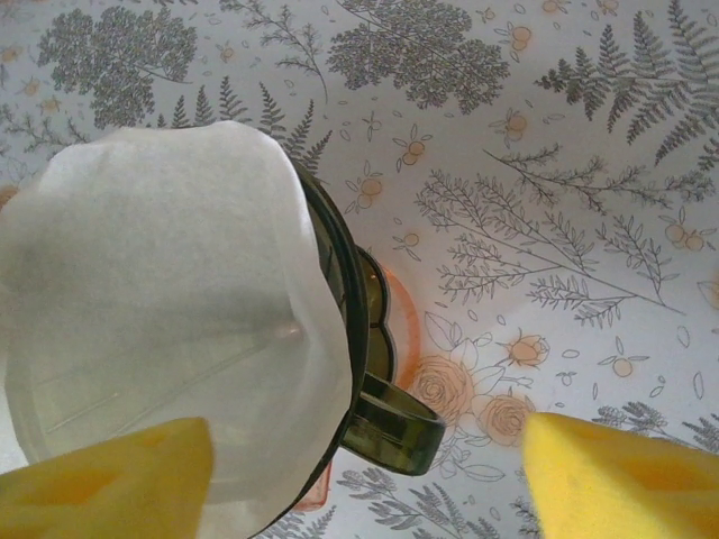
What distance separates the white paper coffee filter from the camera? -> about 4.3 inches
